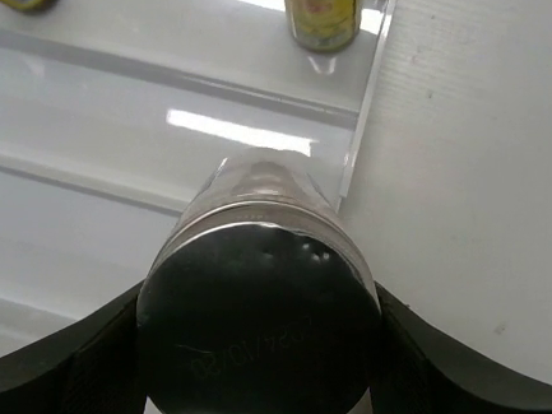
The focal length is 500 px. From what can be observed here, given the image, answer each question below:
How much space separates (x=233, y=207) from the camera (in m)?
0.120

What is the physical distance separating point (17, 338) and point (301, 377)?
1.002 feet

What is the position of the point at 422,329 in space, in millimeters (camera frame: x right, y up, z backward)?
(31, -26, -103)

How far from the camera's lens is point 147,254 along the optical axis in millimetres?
338

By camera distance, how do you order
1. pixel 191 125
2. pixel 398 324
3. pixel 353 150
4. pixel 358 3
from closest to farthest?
pixel 398 324 < pixel 358 3 < pixel 353 150 < pixel 191 125

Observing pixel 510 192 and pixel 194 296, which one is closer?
pixel 194 296

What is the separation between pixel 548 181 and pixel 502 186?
0.091ft

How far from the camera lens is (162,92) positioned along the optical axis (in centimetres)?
32.7

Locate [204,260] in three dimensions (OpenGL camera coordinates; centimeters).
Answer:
(-1.6, -1.2, -11.0)

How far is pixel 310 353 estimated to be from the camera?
0.113 m

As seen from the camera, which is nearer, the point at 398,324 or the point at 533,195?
the point at 398,324

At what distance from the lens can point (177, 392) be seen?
0.115 meters

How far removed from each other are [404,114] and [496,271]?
0.117m

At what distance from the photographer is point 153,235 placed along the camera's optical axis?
337 mm

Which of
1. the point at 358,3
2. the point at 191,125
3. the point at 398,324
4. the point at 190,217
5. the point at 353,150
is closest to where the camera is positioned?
the point at 398,324

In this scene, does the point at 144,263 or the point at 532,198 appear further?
the point at 144,263

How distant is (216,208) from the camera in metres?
0.123

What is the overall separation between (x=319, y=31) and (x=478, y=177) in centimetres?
13.7

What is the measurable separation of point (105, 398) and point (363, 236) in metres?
0.242

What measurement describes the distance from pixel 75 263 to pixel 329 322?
10.94 inches

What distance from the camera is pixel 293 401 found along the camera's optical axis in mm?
116

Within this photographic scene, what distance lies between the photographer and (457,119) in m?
0.310

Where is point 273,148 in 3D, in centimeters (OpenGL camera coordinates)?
(-0.2, 3.7, -32.2)
